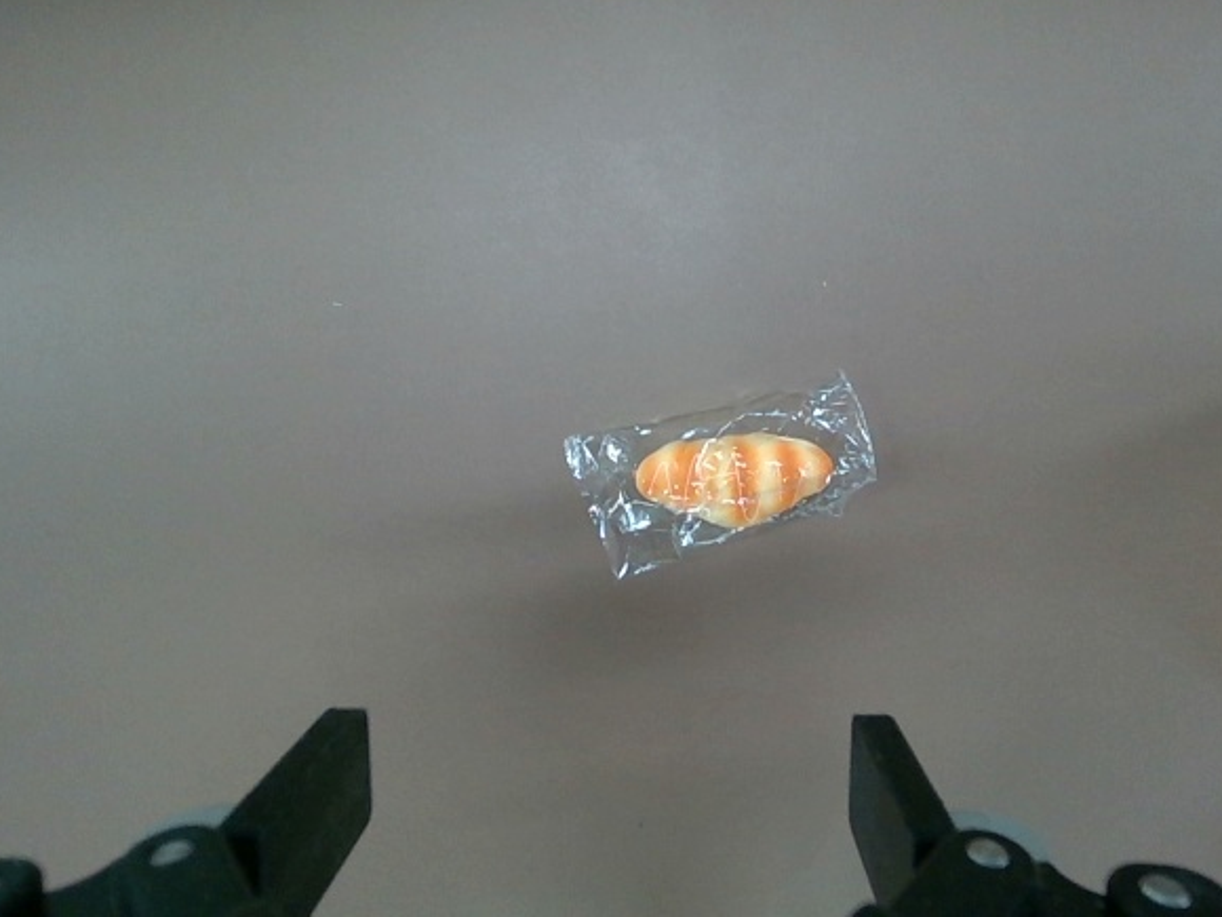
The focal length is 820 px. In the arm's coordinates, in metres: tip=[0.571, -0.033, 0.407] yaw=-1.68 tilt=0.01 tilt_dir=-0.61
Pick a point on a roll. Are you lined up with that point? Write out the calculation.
Roll: at (734, 475)
Spot straight below the gripper: (642, 404)
Gap right in the picture ≈ 0.060 m
Gap up in the picture ≈ -0.044 m
Picture right, in the arm's axes = (cos(yaw), sin(yaw)) = (cos(-1.68), sin(-1.68)) = (-0.109, -0.994)
Picture up, in the arm's axes = (-sin(yaw), cos(yaw)) = (0.994, -0.109)
Move = gap right × picture right + gap up × picture up = 0.060 × (-0.109, -0.994) + (-0.044) × (0.994, -0.109) = (-0.050, -0.055) m
New position = tip + move = (0.571, -0.033) + (-0.050, -0.055) = (0.521, -0.088) m
Length of the move = √((-0.050)² + (-0.055)²) = 0.074 m
Lined up (within 0.02 m)? 0.074 ≥ 0.02, so no
